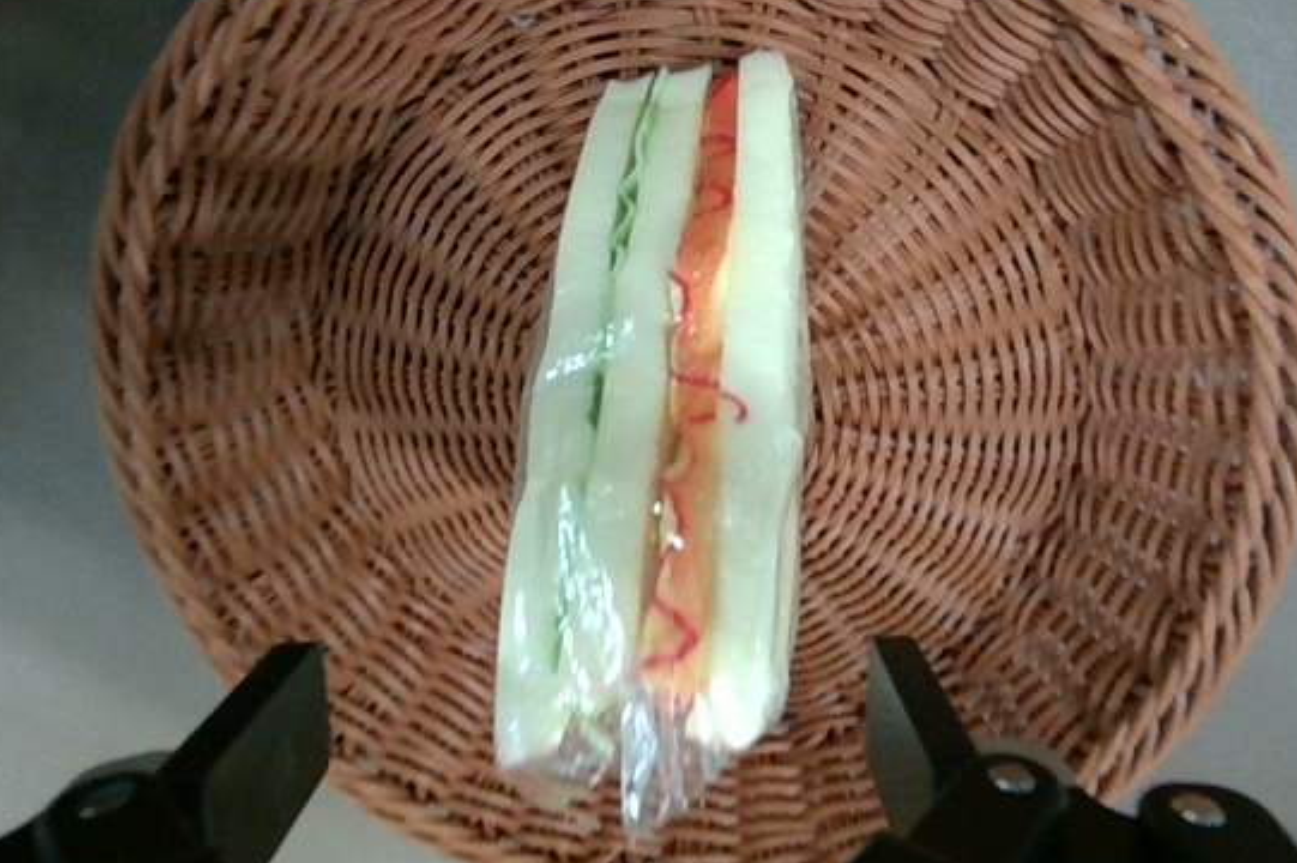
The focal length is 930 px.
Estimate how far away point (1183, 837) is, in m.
0.096
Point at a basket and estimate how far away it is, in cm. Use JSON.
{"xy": [1072, 377], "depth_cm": 24.9}
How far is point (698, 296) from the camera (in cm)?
18.5
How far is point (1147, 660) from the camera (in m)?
0.232
